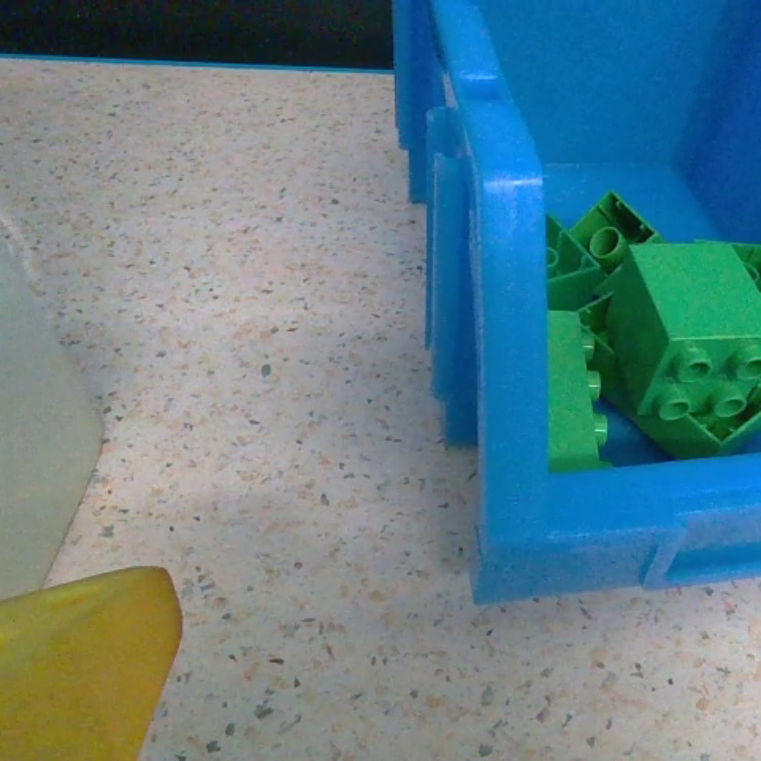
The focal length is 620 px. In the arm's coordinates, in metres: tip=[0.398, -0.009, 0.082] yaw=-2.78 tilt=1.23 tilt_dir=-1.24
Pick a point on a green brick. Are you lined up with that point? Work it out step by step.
Green brick: pixel (576, 427)
Going straight down, the gripper lands at: (456, 730)
Gap right in the picture ≈ 0.028 m
Gap up in the picture ≈ 0.064 m
Picture right, in the arm's axes = (cos(yaw), sin(yaw)) = (cos(-2.78), sin(-2.78)) = (-0.935, -0.354)
Picture up, in the arm's axes = (-sin(yaw), cos(yaw)) = (0.354, -0.935)
Move = gap right × picture right + gap up × picture up = 0.028 × (-0.935, -0.354) + 0.064 × (0.354, -0.935) = (-0.004, -0.070) m
Goal = tip + move = (0.398, -0.009) + (-0.004, -0.070) = (0.394, -0.079) m
Length of the move = √((-0.004)² + (-0.070)²) = 0.070 m
Lined up (within 0.02 m)? 0.070 ≥ 0.02, so no
